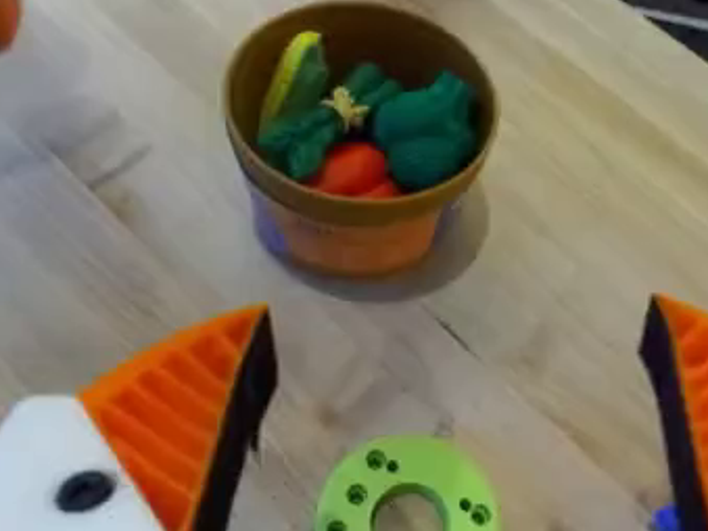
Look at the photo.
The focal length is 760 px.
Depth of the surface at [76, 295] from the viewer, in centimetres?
Maybe 44.1 centimetres.
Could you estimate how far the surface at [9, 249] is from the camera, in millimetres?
It's 455 millimetres away.
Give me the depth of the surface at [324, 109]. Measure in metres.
Estimated at 0.417 metres.
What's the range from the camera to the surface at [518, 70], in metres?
Maybe 0.554 metres.
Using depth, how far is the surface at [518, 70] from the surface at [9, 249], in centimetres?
Close to 35.5 centimetres.
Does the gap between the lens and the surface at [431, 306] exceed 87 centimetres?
no
